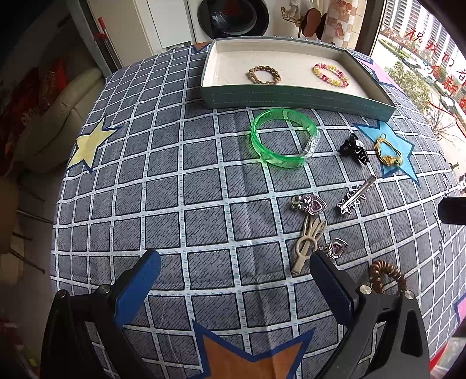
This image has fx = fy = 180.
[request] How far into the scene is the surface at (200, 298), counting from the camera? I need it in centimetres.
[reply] 13.2 cm
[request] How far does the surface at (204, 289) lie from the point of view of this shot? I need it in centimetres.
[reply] 13.5 cm
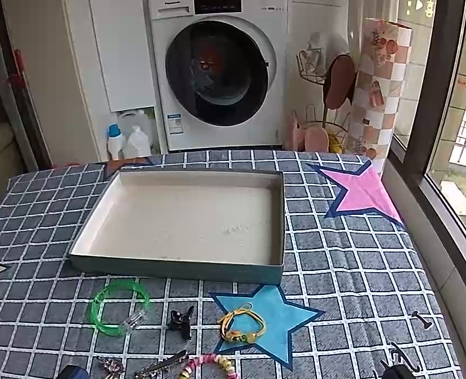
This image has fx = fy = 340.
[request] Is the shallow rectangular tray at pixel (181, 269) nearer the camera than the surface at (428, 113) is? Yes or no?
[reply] yes
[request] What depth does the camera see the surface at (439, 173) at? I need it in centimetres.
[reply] 123.8 cm
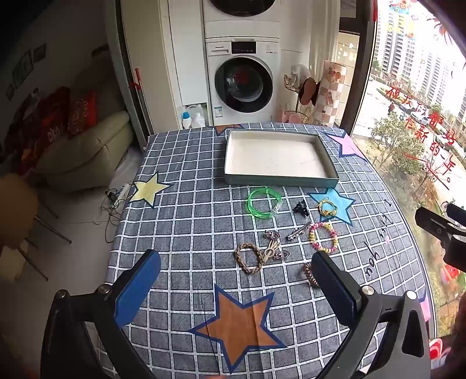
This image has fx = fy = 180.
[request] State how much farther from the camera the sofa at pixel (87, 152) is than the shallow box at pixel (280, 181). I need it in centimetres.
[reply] 41.8 cm
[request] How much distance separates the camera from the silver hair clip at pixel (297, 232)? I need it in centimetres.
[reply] 34.6 cm
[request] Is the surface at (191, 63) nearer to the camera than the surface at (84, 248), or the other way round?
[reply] the surface at (84, 248)
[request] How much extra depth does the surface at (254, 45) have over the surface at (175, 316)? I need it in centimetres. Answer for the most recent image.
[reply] 76.7 cm
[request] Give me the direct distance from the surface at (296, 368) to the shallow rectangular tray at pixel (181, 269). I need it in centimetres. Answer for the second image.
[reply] 18.5 cm
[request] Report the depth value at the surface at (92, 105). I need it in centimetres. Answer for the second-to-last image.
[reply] 136.6 cm
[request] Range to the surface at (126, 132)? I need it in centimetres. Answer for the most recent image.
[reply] 114.2 cm
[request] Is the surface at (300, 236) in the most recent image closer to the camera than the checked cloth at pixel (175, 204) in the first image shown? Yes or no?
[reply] no
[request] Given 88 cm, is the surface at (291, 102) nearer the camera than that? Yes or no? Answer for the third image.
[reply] no
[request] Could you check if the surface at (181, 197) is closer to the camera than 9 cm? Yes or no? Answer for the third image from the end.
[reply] no
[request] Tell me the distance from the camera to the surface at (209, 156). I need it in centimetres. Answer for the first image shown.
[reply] 18.1 cm
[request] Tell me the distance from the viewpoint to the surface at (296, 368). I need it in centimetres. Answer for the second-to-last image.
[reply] 32.0 cm
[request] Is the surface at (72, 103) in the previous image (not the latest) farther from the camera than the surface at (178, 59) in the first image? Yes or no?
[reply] yes
